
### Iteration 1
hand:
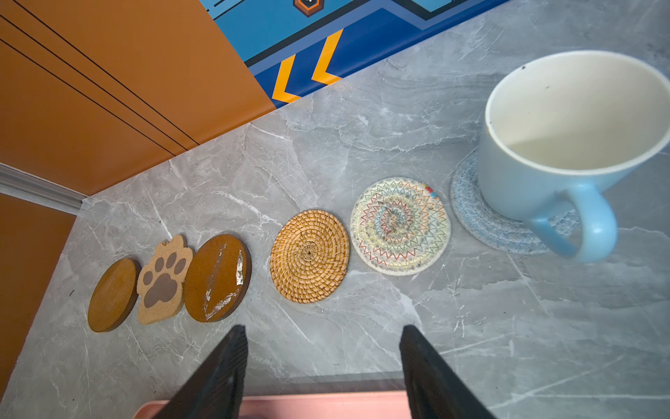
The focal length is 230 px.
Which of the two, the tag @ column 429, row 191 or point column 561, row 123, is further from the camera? the tag @ column 429, row 191
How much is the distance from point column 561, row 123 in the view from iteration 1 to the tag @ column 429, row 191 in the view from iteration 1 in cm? 11.3 centimeters
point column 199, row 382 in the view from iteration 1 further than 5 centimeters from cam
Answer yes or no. yes

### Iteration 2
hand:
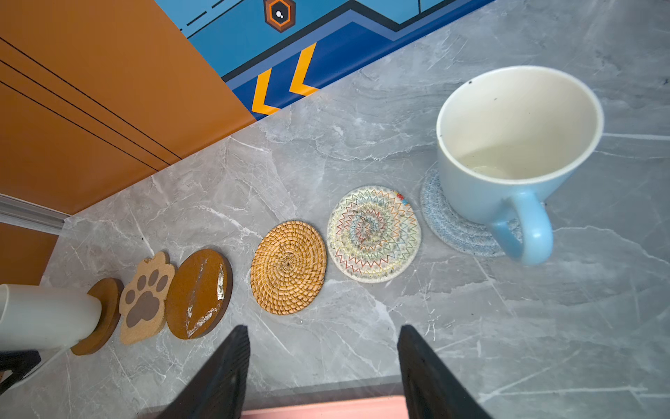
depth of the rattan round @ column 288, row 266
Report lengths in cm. 28.8 centimeters
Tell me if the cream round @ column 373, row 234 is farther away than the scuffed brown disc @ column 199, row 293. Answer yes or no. no

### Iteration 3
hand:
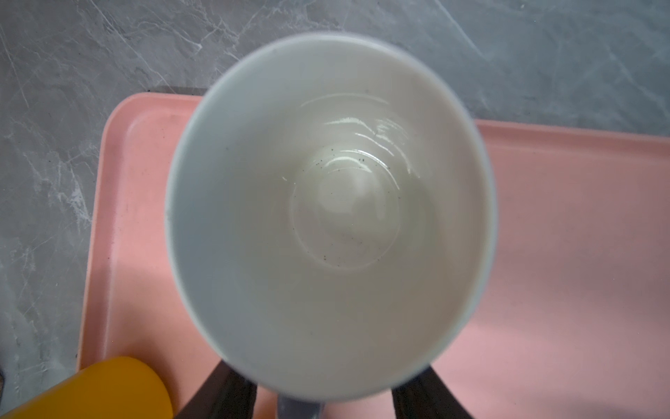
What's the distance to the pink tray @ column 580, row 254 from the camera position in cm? 12.1 centimeters
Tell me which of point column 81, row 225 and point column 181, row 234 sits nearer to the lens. point column 181, row 234

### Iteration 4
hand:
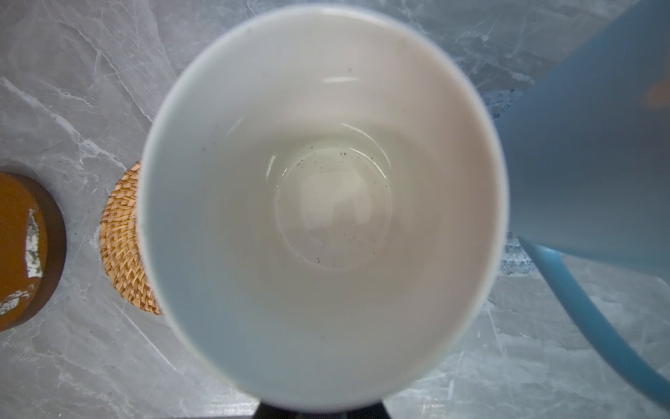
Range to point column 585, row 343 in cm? 14.3 centimeters
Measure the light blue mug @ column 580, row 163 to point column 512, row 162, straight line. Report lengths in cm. 3.0 centimeters
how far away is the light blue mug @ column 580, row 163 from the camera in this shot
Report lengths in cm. 6.6 centimeters

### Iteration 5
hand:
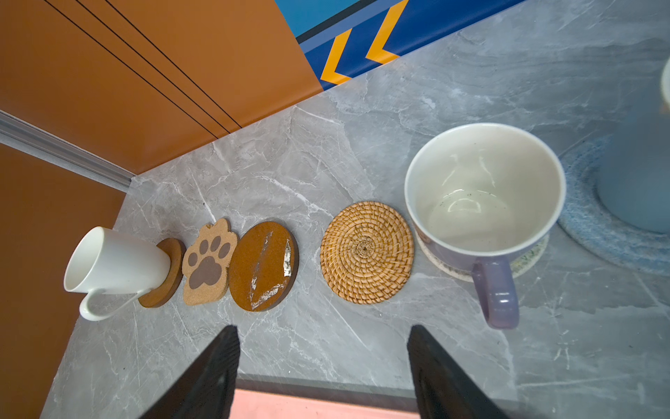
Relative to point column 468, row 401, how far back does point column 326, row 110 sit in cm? 32.1 centimeters
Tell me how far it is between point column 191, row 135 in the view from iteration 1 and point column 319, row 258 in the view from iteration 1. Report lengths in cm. 40.8 centimeters
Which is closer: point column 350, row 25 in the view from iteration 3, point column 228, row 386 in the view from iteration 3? point column 228, row 386 in the view from iteration 3

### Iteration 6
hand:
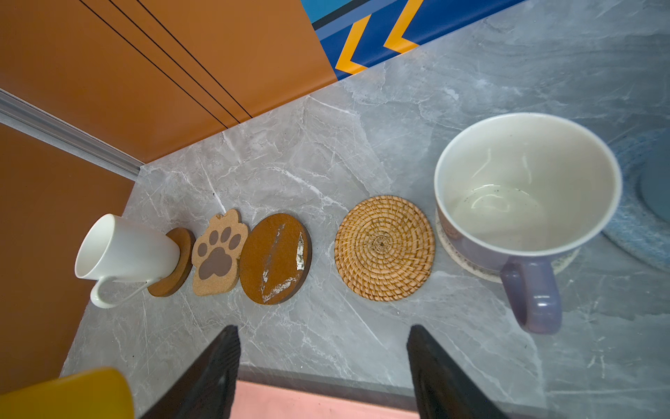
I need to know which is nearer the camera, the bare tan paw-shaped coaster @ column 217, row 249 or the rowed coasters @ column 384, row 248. the rowed coasters
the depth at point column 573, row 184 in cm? 14.8 centimeters
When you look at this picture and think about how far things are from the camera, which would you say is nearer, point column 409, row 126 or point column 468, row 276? point column 468, row 276
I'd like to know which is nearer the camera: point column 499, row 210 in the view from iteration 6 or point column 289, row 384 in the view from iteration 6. point column 499, row 210 in the view from iteration 6
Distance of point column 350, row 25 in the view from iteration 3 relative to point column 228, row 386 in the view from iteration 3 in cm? 17.9 centimeters
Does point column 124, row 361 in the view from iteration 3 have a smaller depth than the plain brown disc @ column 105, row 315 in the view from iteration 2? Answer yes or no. yes
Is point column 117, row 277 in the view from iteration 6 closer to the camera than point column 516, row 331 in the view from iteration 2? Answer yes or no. no
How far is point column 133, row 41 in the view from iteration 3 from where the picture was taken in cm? 18.0 centimeters
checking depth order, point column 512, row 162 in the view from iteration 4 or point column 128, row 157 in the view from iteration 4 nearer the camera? point column 512, row 162 in the view from iteration 4
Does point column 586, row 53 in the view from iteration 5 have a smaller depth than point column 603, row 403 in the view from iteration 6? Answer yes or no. no
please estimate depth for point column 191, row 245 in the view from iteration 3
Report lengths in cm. 7.1 centimeters
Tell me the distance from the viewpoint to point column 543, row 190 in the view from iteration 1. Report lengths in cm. 14.4 centimeters
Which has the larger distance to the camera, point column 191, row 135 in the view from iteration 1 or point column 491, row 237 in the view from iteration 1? point column 191, row 135 in the view from iteration 1
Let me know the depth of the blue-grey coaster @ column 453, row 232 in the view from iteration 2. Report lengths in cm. 23.0 centimeters
